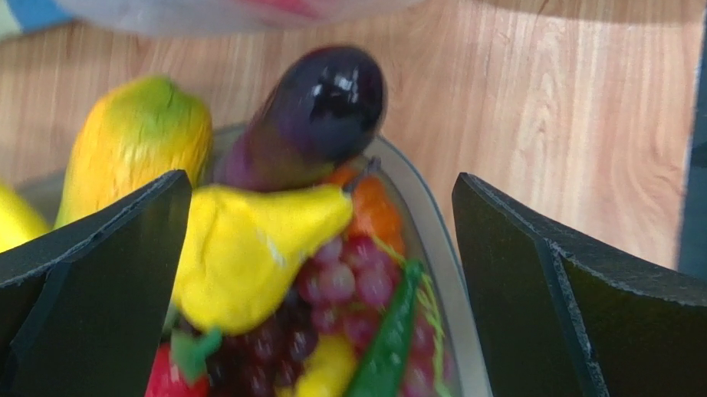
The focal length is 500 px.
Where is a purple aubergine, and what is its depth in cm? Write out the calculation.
Pixel: (315, 123)
Opposite edges: (266, 99), (348, 160)
Apparent size = sqrt((348 - 266)**2 + (160 - 99)**2) = 102 px
Actual size ~ 4.2 cm
Depth = focal length * actual size / apparent size = 500 * 4.2 / 102 = 20.6 cm
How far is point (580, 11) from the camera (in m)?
0.304
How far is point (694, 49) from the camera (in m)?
0.287
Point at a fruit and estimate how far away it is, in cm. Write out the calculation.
Pixel: (145, 135)
Opposite edges: (69, 162), (210, 118)
Apparent size = sqrt((210 - 69)**2 + (162 - 118)**2) = 148 px
Actual size ~ 6.8 cm
Depth = focal length * actual size / apparent size = 500 * 6.8 / 148 = 23.0 cm
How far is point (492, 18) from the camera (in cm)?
31.7
